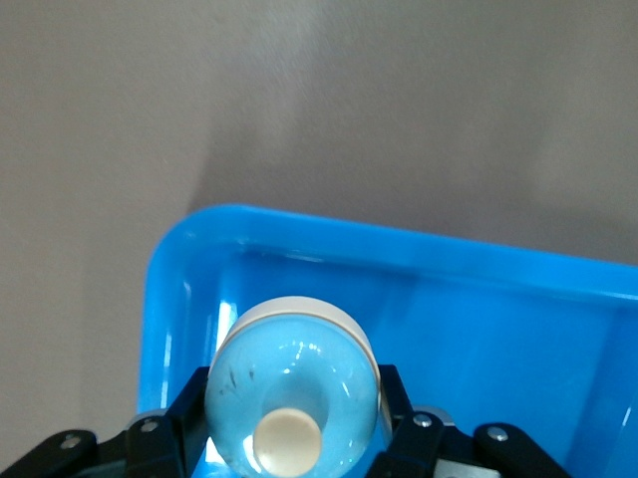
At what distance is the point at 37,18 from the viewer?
6.24 inches

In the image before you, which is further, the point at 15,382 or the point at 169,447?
the point at 15,382

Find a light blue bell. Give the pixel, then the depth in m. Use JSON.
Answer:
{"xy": [289, 383], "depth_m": 0.114}

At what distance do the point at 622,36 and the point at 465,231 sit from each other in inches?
4.12

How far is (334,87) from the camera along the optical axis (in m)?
0.166

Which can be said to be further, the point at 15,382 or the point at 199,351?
the point at 15,382

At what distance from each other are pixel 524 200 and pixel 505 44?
0.069 meters

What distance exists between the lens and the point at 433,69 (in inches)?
6.51

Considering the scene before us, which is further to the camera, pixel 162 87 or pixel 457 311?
pixel 457 311

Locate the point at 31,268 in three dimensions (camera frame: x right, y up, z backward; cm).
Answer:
(-13.8, -1.3, -18.2)

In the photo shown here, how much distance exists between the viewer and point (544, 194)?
17.8 centimetres

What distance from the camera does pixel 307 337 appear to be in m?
0.119

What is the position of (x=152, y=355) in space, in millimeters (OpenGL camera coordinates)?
(-67, -46, -153)

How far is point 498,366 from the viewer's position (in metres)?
0.193

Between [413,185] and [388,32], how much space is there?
66 mm

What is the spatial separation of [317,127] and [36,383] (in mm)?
191

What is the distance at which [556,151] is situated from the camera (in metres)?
0.174

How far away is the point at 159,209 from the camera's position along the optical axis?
0.580 feet
